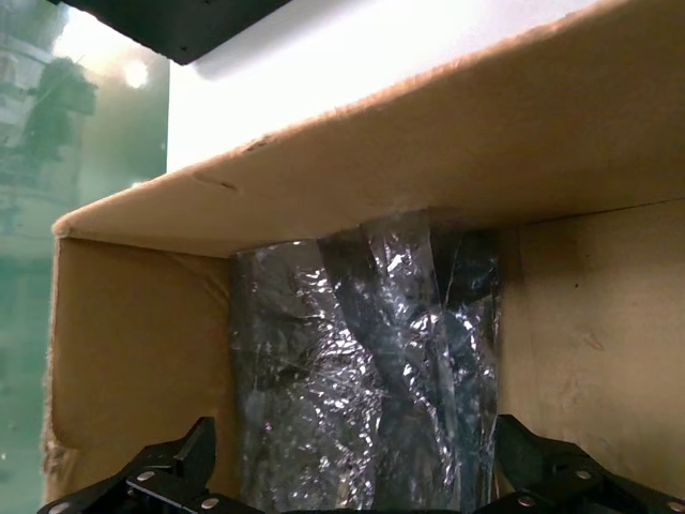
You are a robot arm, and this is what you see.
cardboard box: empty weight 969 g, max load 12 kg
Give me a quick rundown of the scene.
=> The camera looks down into an open brown cardboard box with a dark, shiny plastic-wrapped item inside. Two black gripper fingers show at the bottom, on either side of the item. Outside the box there's a glossy green floor, a white surface and part of something black at the top.
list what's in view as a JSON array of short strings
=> ["cardboard box", "dark plastic-wrapped item", "black gripper fingers", "green floor", "white surface", "black object at top edge"]
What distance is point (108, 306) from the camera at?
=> 21.6 centimeters.
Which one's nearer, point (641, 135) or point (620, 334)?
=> Point (641, 135).
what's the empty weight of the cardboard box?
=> The cardboard box weighs 969 g empty.
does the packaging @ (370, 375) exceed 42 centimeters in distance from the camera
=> No.
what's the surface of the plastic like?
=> It's shiny and wrinkled, with bright glints along the creases.
